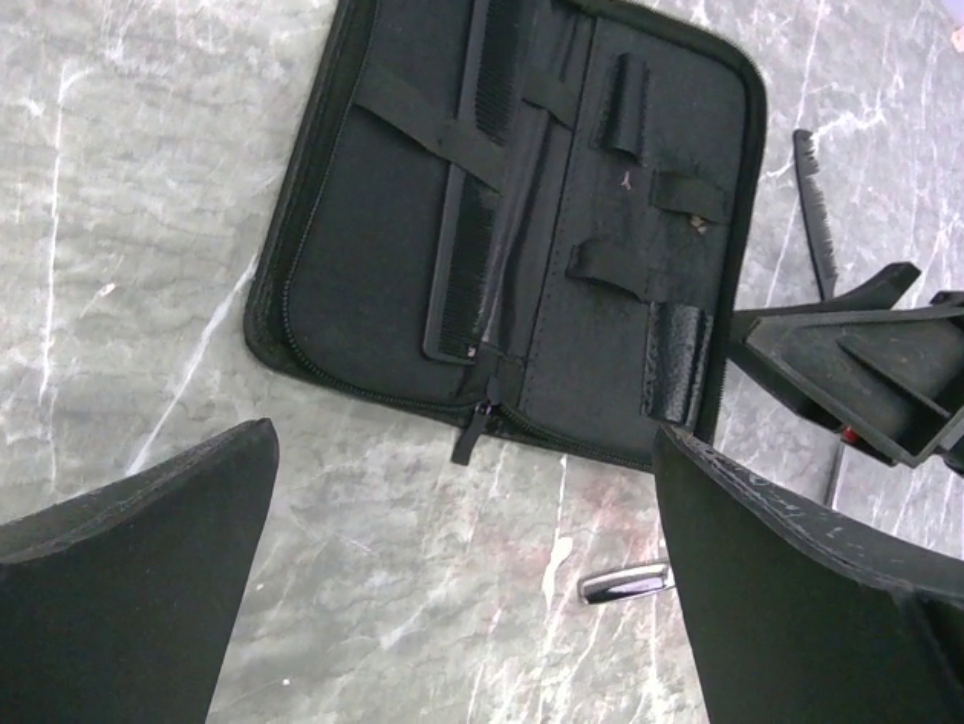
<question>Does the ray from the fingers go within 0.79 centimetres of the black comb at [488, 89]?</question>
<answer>No.</answer>
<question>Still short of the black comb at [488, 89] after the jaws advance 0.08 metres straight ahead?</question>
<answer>Yes.</answer>
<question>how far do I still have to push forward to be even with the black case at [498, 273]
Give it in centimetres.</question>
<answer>12.6 centimetres.</answer>
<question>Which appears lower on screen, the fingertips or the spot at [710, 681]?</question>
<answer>The spot at [710, 681].</answer>
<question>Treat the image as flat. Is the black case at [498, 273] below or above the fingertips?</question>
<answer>Above.</answer>
